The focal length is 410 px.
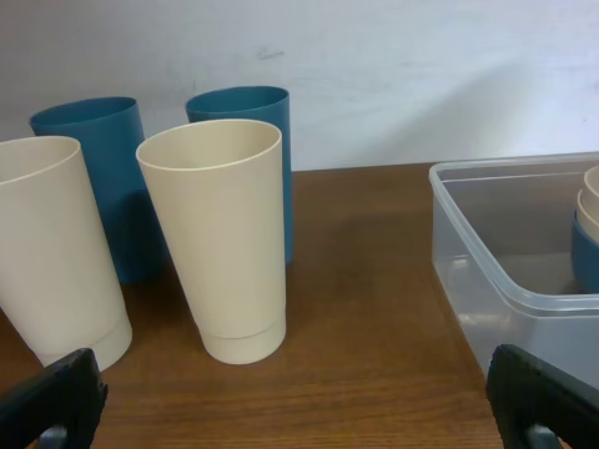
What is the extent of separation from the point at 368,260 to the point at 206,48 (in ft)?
1.18

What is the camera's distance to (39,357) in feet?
0.99

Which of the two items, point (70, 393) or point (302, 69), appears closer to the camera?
point (70, 393)

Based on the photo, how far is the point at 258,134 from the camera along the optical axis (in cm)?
28.0

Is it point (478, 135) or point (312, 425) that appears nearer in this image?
point (312, 425)

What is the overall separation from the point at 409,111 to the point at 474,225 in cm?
25.9

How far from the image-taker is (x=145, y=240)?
15.42 inches

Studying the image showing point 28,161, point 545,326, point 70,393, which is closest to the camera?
point 70,393

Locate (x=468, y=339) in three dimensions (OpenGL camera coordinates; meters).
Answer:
(0.130, -0.089, -0.309)

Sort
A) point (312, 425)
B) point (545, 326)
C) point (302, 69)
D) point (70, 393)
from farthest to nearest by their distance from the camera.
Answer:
point (302, 69) → point (312, 425) → point (545, 326) → point (70, 393)

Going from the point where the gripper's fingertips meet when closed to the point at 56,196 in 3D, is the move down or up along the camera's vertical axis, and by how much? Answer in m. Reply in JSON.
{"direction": "up", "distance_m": 0.051}

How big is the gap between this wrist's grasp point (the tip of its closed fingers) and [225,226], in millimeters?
149

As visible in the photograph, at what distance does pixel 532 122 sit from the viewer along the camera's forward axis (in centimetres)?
58.8

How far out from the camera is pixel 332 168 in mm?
628

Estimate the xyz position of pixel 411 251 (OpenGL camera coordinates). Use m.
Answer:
(0.116, -0.028, -0.422)

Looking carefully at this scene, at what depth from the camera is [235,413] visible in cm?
27.5

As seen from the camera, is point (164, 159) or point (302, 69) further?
point (302, 69)

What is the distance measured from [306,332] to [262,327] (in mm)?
52

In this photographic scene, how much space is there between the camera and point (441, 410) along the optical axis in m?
0.26

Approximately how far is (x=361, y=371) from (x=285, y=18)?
441mm

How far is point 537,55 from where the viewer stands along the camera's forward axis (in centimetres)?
54.0

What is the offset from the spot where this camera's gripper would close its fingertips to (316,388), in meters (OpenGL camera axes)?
(0.013, -0.082, -0.191)

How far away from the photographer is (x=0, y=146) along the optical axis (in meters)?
0.28

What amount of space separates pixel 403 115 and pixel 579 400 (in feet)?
1.84

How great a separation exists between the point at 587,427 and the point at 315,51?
21.50 inches

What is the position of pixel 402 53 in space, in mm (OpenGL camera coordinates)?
(138, 230, -541)

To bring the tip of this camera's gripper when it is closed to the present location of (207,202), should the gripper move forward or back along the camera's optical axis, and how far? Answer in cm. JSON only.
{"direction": "forward", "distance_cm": 12.9}
